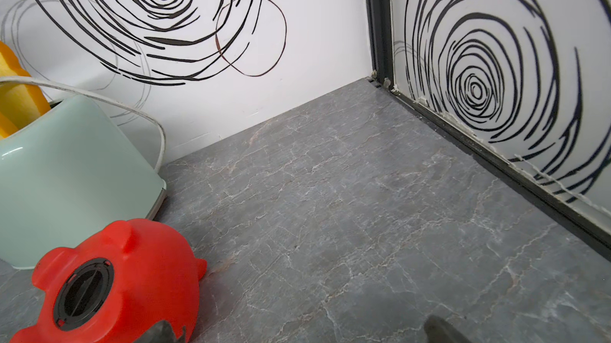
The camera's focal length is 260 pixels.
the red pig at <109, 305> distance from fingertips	0.14 m
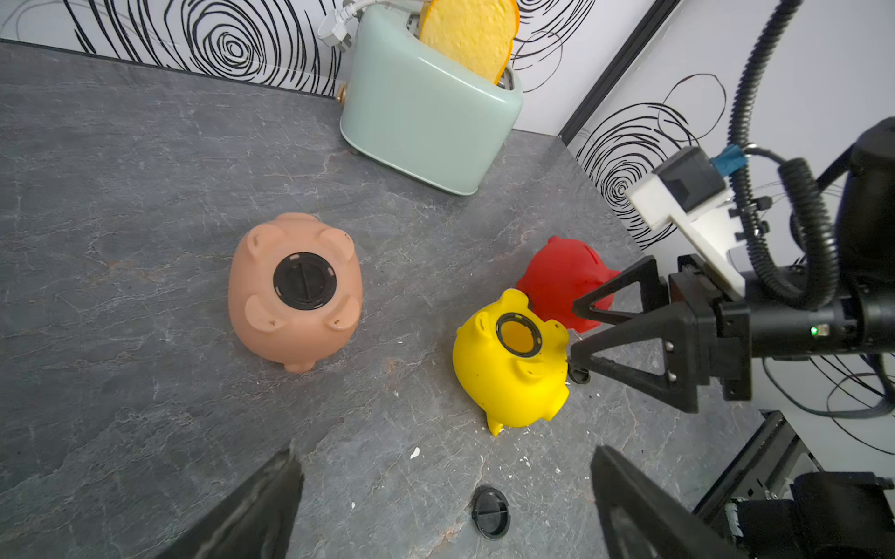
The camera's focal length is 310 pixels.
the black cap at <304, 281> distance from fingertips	0.18 m
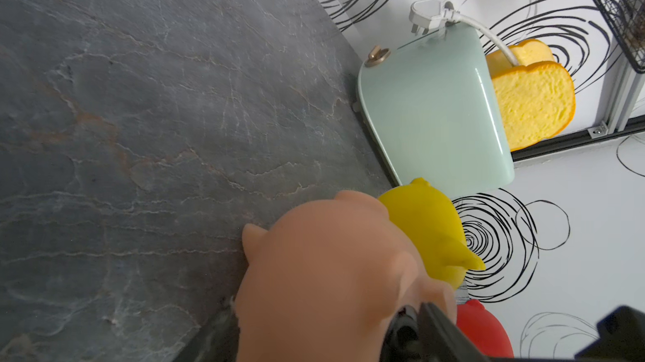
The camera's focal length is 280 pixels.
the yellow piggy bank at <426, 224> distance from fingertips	0.20 m
